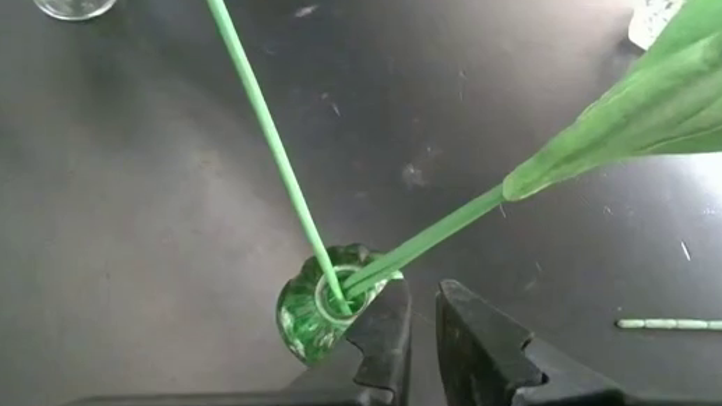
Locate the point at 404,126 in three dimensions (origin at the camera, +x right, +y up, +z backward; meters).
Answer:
(0.030, 0.052, -0.308)

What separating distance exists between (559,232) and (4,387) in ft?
1.094

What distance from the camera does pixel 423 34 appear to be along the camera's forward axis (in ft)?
1.094

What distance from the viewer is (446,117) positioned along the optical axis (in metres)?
0.310

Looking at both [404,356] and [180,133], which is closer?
[404,356]

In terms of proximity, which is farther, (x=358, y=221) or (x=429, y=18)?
(x=429, y=18)

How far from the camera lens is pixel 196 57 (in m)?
0.327

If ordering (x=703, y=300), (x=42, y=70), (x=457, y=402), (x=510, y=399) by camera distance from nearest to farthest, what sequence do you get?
1. (x=510, y=399)
2. (x=457, y=402)
3. (x=703, y=300)
4. (x=42, y=70)

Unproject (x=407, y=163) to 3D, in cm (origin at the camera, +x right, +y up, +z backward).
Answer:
(3.1, 2.5, -29.8)

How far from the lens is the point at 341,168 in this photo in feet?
0.976

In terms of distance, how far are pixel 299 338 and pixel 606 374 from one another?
0.595 ft

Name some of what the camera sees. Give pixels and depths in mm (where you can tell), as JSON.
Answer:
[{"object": "green glass vase", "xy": [317, 311]}, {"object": "loose stem", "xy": [708, 327], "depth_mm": 260}]

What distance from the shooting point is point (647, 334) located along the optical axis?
0.850ft

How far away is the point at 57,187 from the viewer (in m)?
0.295

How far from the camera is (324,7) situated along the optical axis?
13.46 inches

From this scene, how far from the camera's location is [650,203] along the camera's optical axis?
0.944 ft

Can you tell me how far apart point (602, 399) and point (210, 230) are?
27.0 cm

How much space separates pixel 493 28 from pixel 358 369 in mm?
328
